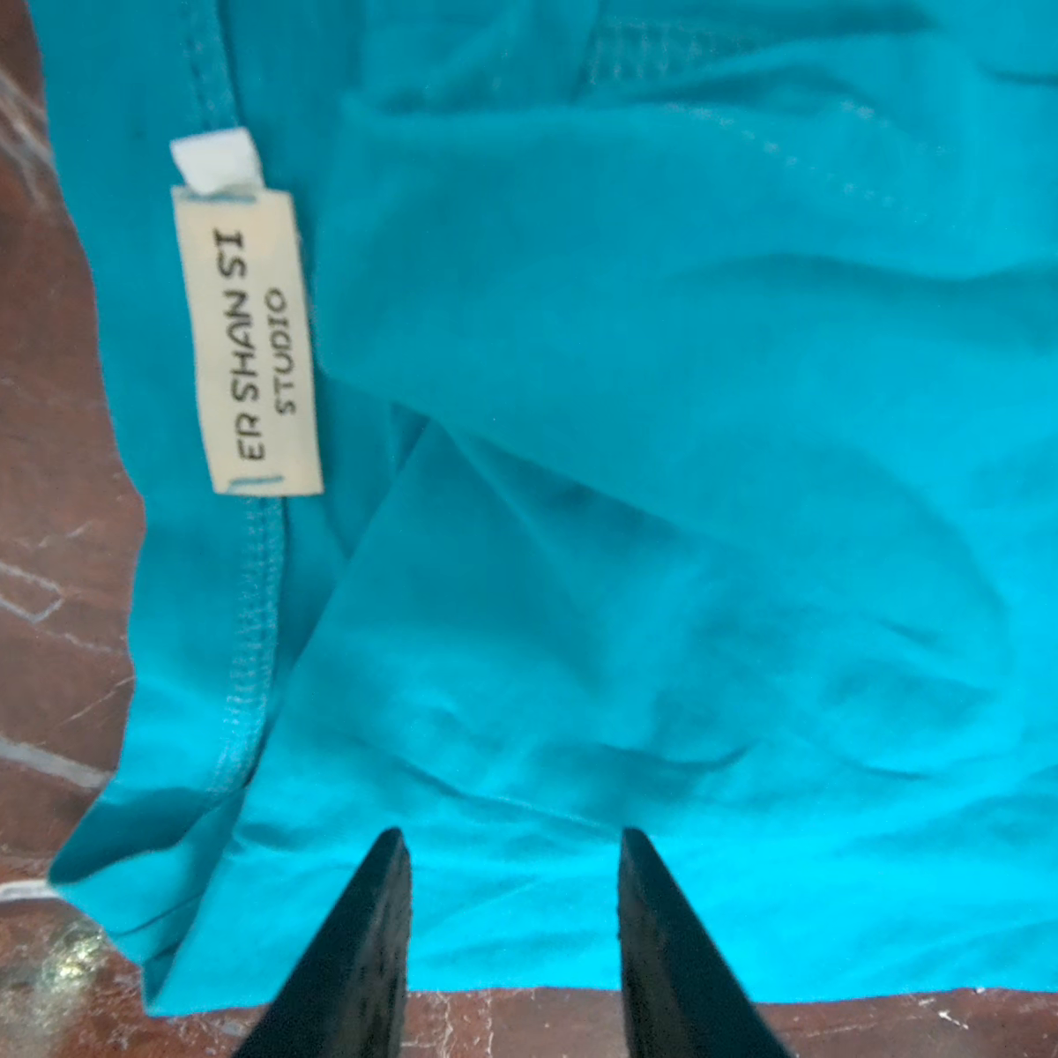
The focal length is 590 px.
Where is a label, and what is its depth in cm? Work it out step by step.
Position in the image: (242, 262)
Edges: (194, 347), (309, 333)
Size in pixels = √((309 - 194)² + (347 - 333)²) = 116 px
Actual size ≈ 1.6 cm
Distance = focal length × actual size / size in pixels = 590 × 1.6 / 116 = 8.1 cm
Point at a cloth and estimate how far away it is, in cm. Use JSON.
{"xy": [829, 538], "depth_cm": 8.9}
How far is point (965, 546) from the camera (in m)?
0.090
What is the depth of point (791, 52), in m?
0.066
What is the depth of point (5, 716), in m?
0.110
